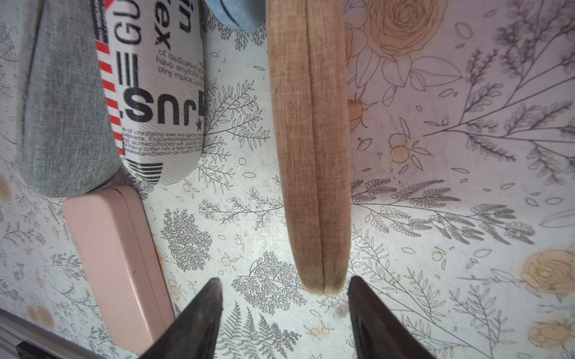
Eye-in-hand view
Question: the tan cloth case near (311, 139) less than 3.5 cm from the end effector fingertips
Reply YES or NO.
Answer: NO

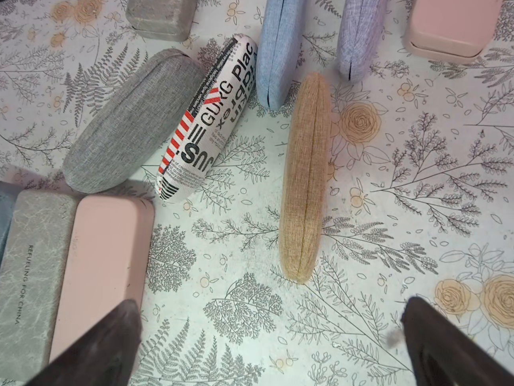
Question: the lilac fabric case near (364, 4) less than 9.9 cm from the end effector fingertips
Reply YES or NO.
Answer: NO

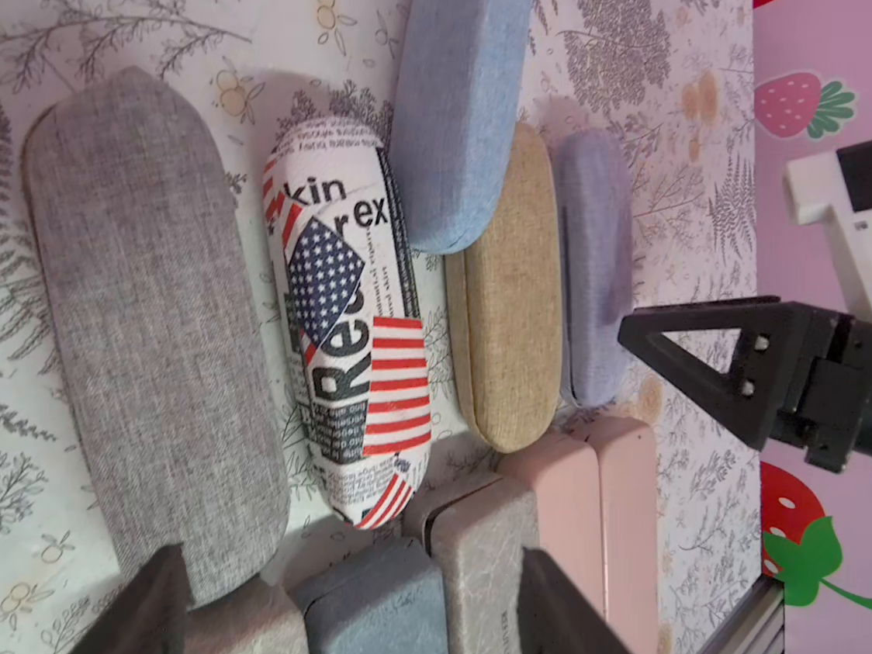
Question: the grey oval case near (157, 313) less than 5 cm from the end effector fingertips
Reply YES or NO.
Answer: NO

